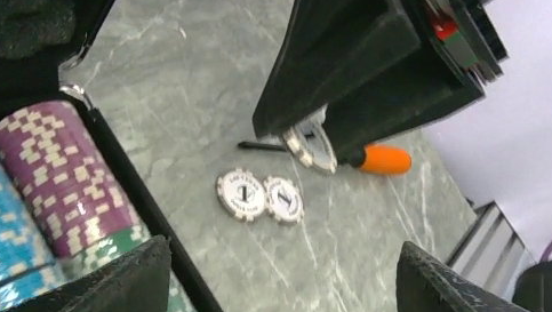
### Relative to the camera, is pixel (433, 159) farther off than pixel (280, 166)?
Yes.

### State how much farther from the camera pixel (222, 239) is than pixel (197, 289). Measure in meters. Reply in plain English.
0.069 m farther.

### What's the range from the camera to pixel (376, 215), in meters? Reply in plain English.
Looks like 0.430 m.

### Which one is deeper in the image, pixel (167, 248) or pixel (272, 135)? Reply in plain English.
pixel (272, 135)

